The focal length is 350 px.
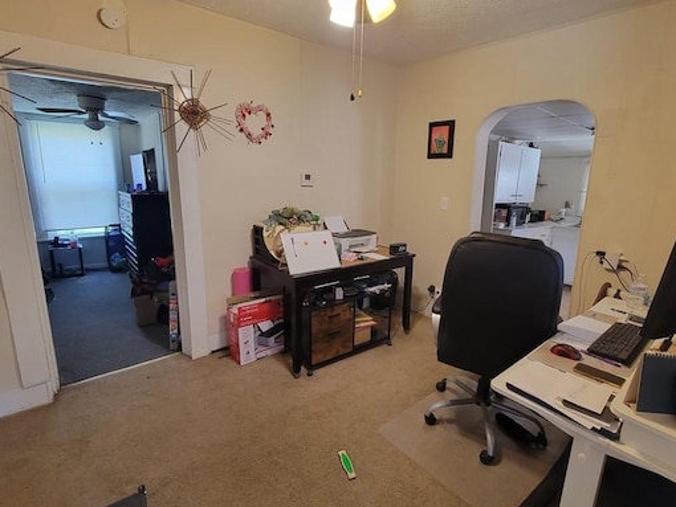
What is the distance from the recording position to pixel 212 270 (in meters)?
2.76

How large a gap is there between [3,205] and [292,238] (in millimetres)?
1605

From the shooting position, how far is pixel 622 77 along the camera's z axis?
2.19 meters

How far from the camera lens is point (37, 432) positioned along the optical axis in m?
1.99

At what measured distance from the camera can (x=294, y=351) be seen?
2.47m

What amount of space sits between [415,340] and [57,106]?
5.45 metres

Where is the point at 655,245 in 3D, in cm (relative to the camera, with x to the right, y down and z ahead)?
(209, -5, 219)

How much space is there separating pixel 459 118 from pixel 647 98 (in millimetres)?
1342

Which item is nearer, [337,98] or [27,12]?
[27,12]

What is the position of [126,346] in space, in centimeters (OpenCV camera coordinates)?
(-176, 77, 295)

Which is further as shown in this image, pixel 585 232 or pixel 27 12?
pixel 585 232

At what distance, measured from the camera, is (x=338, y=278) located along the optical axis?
2569mm

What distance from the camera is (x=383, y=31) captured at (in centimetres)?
264

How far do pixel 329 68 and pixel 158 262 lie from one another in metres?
2.66

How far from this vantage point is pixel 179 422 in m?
2.06

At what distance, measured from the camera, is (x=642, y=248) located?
7.35ft

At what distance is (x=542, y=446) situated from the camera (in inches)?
72.1

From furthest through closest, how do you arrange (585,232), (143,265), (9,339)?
1. (143,265)
2. (585,232)
3. (9,339)

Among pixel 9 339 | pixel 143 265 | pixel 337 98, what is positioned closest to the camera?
pixel 9 339

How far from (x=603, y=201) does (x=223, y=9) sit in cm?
299

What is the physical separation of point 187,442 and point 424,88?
345 cm

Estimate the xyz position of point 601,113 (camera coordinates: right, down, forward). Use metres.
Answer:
(1.82, -0.97, 2.30)

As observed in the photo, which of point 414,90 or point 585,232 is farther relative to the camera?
point 414,90
